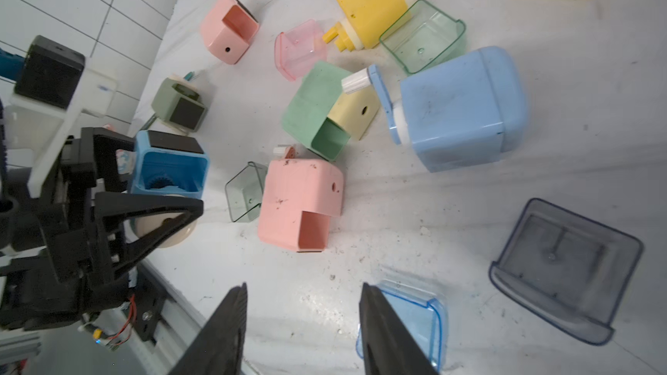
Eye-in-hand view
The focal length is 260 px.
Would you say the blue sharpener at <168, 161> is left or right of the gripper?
Left

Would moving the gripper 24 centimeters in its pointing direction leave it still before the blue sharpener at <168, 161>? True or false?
False

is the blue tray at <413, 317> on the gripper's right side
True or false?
True

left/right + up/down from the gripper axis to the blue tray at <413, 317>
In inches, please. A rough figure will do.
Right by 3 inches and down by 5 inches

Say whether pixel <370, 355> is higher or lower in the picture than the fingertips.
Lower

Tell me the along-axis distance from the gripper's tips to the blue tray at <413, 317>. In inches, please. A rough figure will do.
~3 inches

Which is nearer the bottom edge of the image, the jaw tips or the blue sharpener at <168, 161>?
The jaw tips

